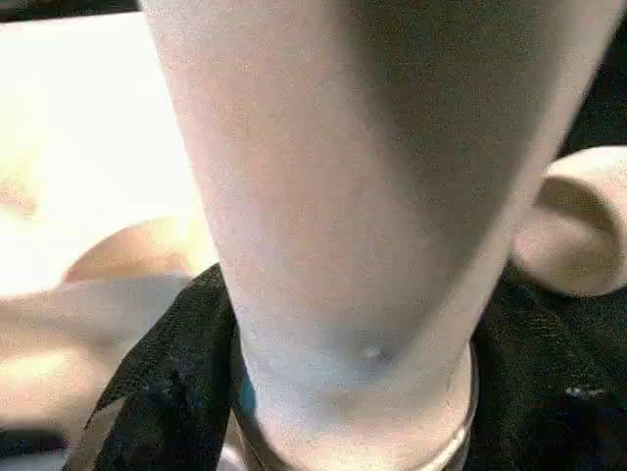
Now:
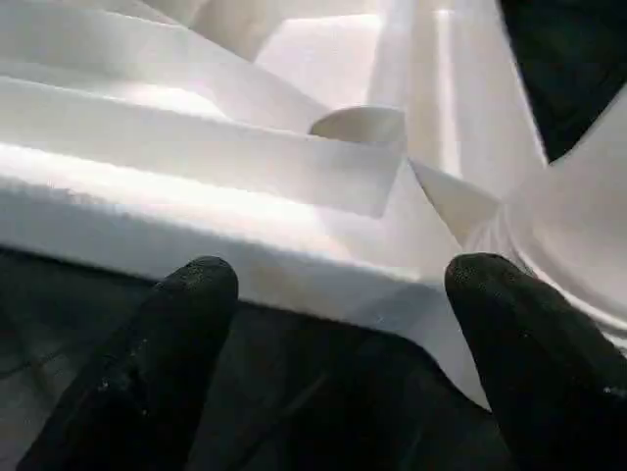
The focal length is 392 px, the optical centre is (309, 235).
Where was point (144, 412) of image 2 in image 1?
on the gripper
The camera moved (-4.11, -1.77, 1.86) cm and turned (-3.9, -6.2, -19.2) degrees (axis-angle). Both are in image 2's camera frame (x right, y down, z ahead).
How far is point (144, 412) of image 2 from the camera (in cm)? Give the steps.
Match in image 1: it moves with the camera, so can't triangulate
Depth by eye ≈ 6.3 cm
